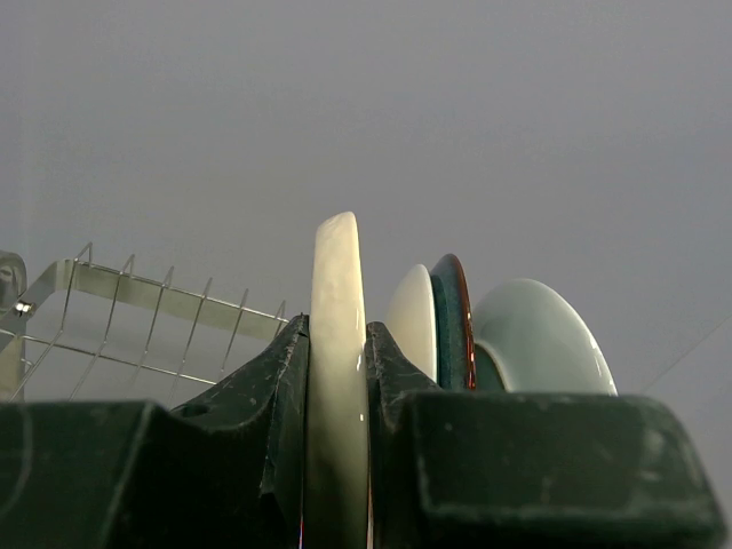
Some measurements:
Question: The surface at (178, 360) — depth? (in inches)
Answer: about 19.1 inches

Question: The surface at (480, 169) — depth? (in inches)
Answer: about 17.0 inches

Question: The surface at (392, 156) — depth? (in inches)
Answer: about 16.3 inches

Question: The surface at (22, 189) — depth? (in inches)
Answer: about 15.0 inches

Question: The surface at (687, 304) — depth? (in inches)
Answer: about 22.6 inches

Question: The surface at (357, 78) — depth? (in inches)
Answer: about 14.7 inches

